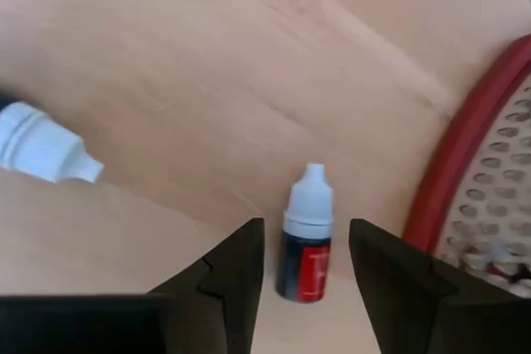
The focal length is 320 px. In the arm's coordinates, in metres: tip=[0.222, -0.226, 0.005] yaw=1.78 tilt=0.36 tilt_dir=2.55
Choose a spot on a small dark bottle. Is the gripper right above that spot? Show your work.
Small dark bottle: at (309, 219)
Going straight down, the gripper lands at: (303, 230)
Error right in the picture ~ 0.003 m
Error up in the picture ~ 0.003 m
Picture right, in the arm's axes = (cos(yaw), sin(yaw)) = (cos(1.78), sin(1.78)) = (-0.208, 0.978)
Picture up, in the arm's axes = (-sin(yaw), cos(yaw)) = (-0.978, -0.208)
Move = error right * picture right + error up * picture up = 0.003 * (-0.208, 0.978) + 0.003 * (-0.978, -0.208) = (-0.004, 0.002) m
New position = tip + move = (0.222, -0.226) + (-0.004, 0.002) = (0.218, -0.224) m
Length of the move = sqrt((-0.004)**2 + 0.002**2) = 0.004 m
Lined up (within 0.02 m)? 0.004 < 0.02, so yes
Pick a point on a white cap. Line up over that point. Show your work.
White cap: at (29, 146)
Going straight down, the gripper lands at: (303, 230)
Error right in the picture ~ -0.080 m
Error up in the picture ~ 0.030 m
Picture right, in the arm's axes = (cos(yaw), sin(yaw)) = (cos(1.78), sin(1.78)) = (-0.208, 0.978)
Picture up, in the arm's axes = (-sin(yaw), cos(yaw)) = (-0.978, -0.208)
Move = error right * picture right + error up * picture up = -0.080 * (-0.208, 0.978) + 0.030 * (-0.978, -0.208) = (-0.013, -0.084) m
New position = tip + move = (0.222, -0.226) + (-0.013, -0.084) = (0.209, -0.310) m
Length of the move = sqrt((-0.013)**2 + (-0.084)**2) = 0.085 m
Lined up before moving (within 0.02 m)? 0.085 >= 0.02, so no
